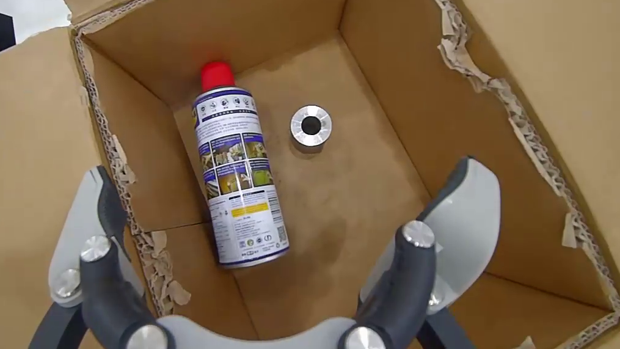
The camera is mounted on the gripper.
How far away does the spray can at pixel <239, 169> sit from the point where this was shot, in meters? That's 0.252 m.
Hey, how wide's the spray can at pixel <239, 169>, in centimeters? It measures about 5.9 cm.
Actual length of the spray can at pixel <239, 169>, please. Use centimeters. I'd guess 19.4 cm.
